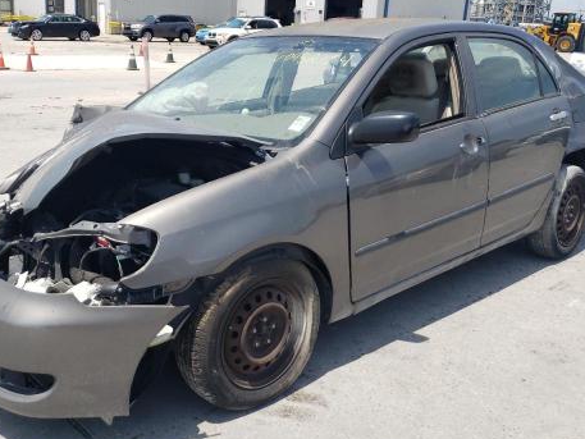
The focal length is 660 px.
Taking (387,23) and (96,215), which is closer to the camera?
(96,215)

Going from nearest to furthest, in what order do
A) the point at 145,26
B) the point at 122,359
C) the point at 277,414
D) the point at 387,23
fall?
the point at 122,359 < the point at 277,414 < the point at 387,23 < the point at 145,26

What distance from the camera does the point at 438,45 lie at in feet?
12.6

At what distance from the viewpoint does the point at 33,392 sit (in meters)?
2.55

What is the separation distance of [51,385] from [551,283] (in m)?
3.46

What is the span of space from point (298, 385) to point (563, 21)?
32.3m

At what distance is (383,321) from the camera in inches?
156

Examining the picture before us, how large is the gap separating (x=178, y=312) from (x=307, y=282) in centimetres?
69

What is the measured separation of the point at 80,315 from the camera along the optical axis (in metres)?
2.45

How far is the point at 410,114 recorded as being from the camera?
3114mm

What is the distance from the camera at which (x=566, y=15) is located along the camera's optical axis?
3125 cm

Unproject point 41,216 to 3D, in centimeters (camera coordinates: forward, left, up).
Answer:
(313, 119, 1)

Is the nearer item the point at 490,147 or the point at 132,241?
the point at 132,241

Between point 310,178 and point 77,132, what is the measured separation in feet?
4.12

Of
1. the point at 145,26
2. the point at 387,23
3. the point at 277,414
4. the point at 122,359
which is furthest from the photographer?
the point at 145,26

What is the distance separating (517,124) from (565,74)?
3.36ft

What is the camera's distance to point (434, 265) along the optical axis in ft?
12.4

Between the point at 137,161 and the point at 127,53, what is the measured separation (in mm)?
28722

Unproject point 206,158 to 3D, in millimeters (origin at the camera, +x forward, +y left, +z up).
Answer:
(3222, 419, 300)

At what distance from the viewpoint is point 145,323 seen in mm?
2516

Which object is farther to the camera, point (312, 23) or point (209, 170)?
point (312, 23)

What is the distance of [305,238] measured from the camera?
2.94 metres

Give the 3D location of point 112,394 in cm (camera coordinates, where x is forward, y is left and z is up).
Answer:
(255, 70, -68)
